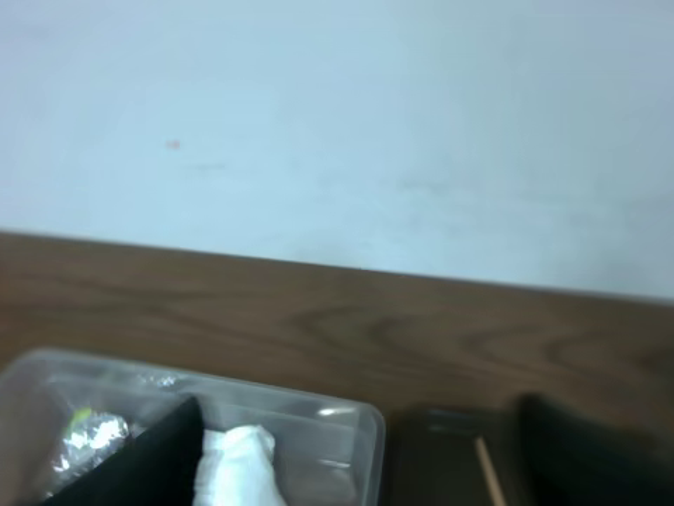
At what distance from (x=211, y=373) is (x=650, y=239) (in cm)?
52.7

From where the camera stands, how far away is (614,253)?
0.535 m

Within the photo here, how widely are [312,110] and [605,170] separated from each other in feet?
1.051

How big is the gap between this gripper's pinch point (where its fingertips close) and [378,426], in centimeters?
27.7

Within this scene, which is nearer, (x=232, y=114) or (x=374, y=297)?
(x=232, y=114)

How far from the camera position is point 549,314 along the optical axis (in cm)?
55.6

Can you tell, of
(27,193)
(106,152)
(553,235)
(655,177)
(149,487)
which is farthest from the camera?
(27,193)

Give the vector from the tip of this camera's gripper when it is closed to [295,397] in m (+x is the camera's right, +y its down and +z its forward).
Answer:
(-0.039, 0.088, 0.292)

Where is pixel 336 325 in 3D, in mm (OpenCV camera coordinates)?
(0, 87, 550)

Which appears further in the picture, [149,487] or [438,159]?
[438,159]

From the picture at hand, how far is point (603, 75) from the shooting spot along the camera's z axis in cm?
41.2

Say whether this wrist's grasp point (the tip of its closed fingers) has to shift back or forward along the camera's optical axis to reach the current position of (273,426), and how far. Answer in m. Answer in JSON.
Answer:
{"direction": "forward", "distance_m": 0.312}

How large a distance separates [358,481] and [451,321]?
0.222 meters

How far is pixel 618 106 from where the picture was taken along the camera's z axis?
16.79 inches

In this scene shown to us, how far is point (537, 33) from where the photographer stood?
0.400m

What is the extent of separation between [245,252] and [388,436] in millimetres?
324

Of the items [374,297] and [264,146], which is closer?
[264,146]

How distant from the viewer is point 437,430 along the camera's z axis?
443 mm

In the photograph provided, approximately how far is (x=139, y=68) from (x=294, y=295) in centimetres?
31.0

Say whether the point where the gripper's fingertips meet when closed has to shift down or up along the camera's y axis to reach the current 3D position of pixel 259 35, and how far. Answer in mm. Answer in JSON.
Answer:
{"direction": "up", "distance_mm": 245}

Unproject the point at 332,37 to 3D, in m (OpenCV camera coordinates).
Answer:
(-0.004, -0.206, 0.436)

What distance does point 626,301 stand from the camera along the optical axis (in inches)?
22.44

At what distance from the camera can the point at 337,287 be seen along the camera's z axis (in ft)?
1.967

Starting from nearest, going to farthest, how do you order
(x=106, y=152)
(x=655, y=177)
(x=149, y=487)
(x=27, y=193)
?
(x=149, y=487)
(x=655, y=177)
(x=106, y=152)
(x=27, y=193)

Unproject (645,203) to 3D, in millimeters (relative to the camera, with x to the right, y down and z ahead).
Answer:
(343, -55, 485)

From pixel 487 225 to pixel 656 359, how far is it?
0.247m

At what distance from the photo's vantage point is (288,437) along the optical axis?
1.360 ft
